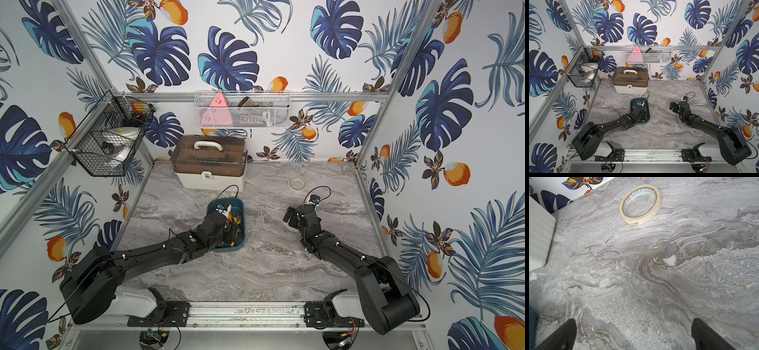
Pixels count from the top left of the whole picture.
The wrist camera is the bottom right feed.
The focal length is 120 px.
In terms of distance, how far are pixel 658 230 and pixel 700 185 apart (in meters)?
0.124

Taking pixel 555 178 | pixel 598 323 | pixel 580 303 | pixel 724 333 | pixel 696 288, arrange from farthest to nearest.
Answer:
1. pixel 555 178
2. pixel 580 303
3. pixel 598 323
4. pixel 696 288
5. pixel 724 333

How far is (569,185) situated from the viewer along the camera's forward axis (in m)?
0.377

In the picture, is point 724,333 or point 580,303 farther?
point 580,303

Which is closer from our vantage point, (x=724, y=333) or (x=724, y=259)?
(x=724, y=333)

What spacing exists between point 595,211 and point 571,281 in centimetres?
18.7

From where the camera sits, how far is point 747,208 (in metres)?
0.202

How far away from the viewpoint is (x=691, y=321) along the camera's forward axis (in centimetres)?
16.8

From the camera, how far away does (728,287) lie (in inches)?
6.71

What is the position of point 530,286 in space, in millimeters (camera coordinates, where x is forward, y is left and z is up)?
(289, 294, -56)

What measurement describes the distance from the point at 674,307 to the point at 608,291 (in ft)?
0.383

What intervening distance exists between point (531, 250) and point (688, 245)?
1.155ft

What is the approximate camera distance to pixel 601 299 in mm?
217

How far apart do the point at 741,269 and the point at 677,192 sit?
0.601 feet

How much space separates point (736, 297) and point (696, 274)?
0.052 metres

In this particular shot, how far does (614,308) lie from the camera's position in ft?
0.669

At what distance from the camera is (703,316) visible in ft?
0.546

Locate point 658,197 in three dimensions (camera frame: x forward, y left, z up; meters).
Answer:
(0.252, -0.029, 0.131)

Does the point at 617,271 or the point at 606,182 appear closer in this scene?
the point at 617,271

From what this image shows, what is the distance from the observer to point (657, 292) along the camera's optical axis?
0.637 feet

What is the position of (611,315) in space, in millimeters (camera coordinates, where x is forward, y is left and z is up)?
(201, 56, -81)

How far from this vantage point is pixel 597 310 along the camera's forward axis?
21.2 centimetres

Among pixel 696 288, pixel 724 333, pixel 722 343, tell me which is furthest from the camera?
pixel 696 288
